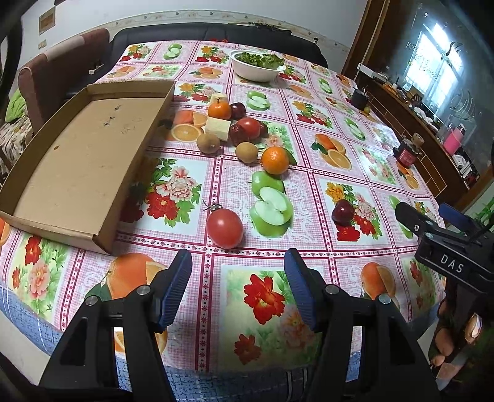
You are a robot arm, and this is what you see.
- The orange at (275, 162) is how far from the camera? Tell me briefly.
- Its depth is about 8.3 in.
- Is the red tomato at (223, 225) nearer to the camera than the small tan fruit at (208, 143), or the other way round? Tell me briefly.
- the red tomato
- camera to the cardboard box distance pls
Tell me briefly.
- Estimated at 8.1 in.
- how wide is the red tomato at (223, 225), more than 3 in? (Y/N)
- N
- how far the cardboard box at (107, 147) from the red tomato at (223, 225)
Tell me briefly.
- About 7.8 in.
